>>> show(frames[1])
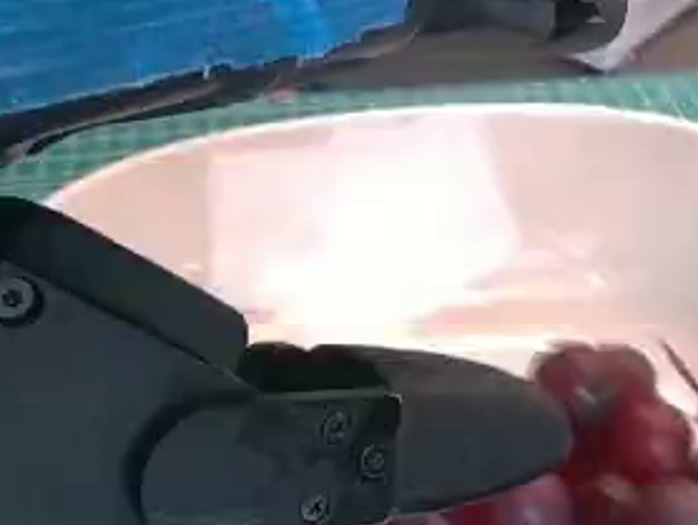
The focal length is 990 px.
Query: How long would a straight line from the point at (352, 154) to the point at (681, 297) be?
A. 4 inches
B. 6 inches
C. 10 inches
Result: A. 4 inches
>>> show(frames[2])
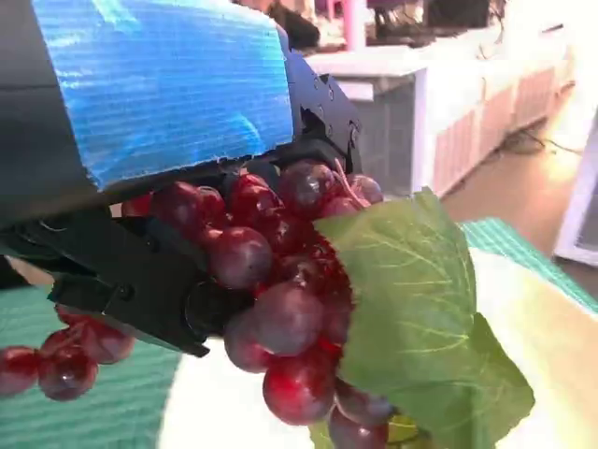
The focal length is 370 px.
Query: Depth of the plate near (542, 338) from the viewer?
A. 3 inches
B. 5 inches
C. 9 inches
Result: C. 9 inches
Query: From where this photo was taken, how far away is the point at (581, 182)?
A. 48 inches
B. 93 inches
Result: A. 48 inches
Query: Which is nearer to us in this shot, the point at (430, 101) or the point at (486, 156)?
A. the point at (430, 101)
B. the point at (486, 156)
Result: A. the point at (430, 101)
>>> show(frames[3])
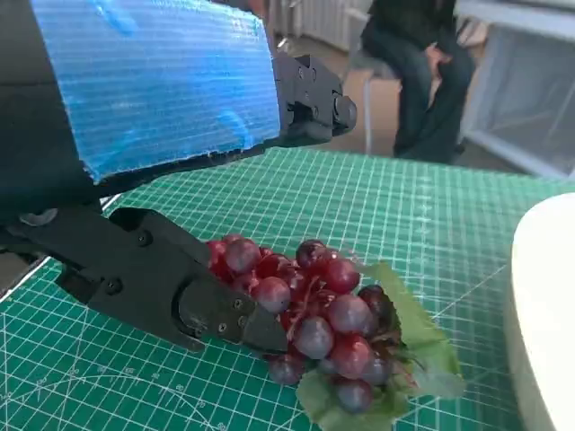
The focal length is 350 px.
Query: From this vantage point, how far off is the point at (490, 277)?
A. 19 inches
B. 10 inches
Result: B. 10 inches
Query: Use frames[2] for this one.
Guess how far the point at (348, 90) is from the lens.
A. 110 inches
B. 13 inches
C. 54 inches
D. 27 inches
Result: C. 54 inches
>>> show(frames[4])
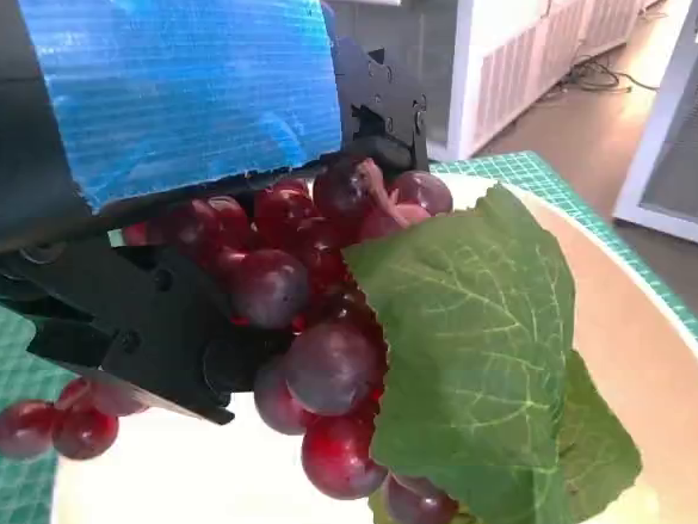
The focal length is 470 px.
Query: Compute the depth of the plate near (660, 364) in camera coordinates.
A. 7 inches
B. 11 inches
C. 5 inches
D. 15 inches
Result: A. 7 inches
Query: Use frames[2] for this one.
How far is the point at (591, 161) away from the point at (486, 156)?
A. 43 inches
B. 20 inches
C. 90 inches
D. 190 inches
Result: A. 43 inches
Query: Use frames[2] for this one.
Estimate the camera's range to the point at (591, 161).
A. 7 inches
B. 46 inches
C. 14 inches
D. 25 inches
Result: B. 46 inches
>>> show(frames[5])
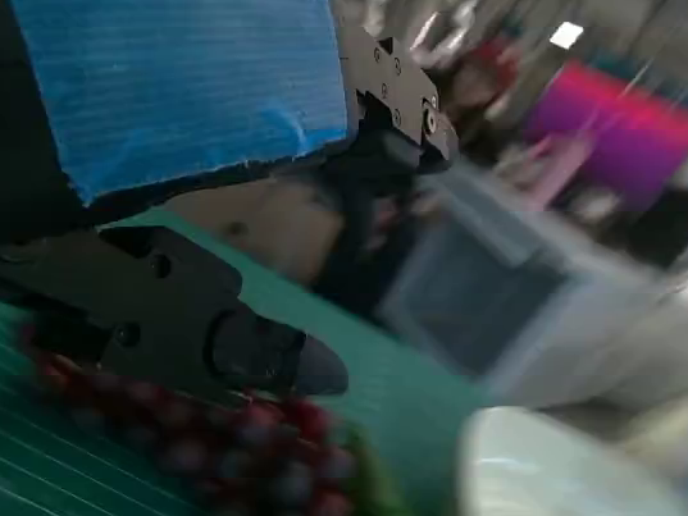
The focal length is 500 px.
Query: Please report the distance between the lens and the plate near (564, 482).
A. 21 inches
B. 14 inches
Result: B. 14 inches
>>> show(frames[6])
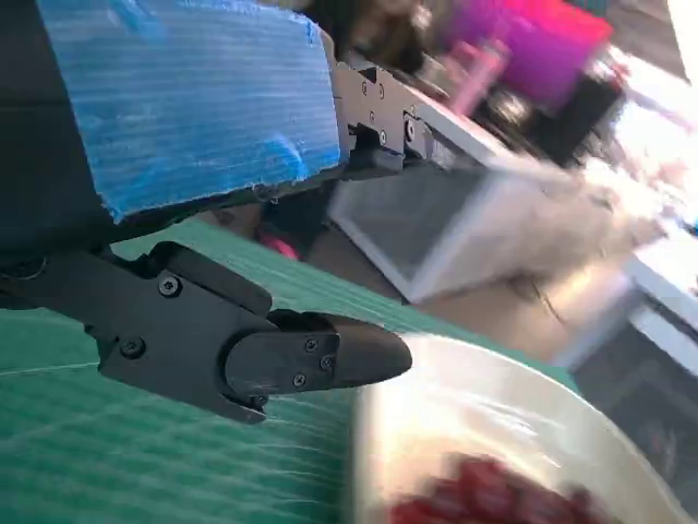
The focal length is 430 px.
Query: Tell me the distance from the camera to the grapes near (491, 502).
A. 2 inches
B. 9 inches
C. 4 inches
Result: B. 9 inches
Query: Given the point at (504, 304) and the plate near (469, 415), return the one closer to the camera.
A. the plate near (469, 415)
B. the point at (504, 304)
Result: A. the plate near (469, 415)
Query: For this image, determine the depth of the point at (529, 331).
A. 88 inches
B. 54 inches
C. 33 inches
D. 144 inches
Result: A. 88 inches
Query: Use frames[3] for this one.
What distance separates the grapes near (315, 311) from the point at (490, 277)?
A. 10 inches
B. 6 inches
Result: B. 6 inches
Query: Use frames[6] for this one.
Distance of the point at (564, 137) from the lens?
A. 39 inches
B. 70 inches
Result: B. 70 inches
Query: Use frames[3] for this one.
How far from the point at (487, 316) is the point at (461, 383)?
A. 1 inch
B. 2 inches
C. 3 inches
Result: C. 3 inches
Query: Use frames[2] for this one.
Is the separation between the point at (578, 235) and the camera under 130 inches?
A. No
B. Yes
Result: B. Yes
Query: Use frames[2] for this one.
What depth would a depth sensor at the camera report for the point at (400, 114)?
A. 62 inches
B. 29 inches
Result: A. 62 inches
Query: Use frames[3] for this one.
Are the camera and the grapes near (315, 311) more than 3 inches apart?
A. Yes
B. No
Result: A. Yes
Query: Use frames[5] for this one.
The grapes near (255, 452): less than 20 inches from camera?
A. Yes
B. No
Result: A. Yes
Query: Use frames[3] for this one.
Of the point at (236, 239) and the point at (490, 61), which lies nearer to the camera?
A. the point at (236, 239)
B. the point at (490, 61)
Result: A. the point at (236, 239)
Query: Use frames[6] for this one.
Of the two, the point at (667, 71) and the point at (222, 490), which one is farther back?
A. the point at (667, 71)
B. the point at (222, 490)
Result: A. the point at (667, 71)
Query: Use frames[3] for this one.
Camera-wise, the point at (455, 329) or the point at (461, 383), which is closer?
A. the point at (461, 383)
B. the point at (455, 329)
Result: A. the point at (461, 383)
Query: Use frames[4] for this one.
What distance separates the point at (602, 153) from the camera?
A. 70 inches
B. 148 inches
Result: A. 70 inches
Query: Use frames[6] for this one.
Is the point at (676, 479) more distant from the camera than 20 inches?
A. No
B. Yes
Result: B. Yes
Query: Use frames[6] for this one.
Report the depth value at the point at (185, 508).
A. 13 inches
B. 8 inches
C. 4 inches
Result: B. 8 inches
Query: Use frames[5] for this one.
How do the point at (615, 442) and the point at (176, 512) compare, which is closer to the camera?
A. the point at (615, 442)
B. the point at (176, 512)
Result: B. the point at (176, 512)
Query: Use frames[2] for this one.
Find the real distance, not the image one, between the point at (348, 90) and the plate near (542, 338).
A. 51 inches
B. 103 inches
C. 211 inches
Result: A. 51 inches
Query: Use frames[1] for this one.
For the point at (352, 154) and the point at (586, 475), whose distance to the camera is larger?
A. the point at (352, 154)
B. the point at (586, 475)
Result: A. the point at (352, 154)
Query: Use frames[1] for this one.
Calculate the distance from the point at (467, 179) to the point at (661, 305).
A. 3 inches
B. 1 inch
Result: A. 3 inches
